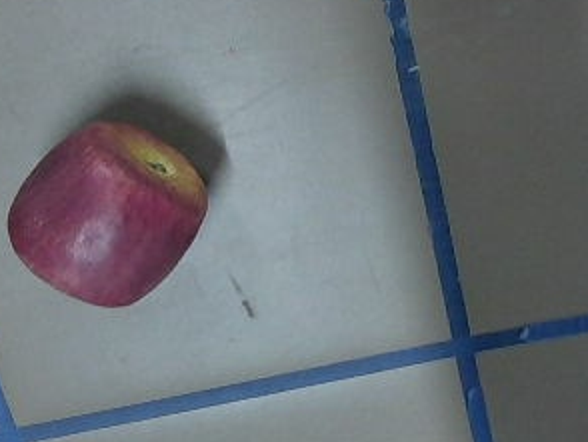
**Depth reading at pixel <427, 235>? [cm] No need to be exact. Tell me briefly.**
Depth: 45 cm.

**depth of pixel <469, 35>
[cm] No need to be exact. Tell me briefly.**
Roughly 42 cm.

**What's the depth to pixel <339, 331>? [cm] No need to be exact. Tell me briefly.**
I'd estimate 47 cm.

**What's the depth of pixel <179, 153> in this frame? [cm] No need to be exact. Tell me briefly.**
Looks like 44 cm.

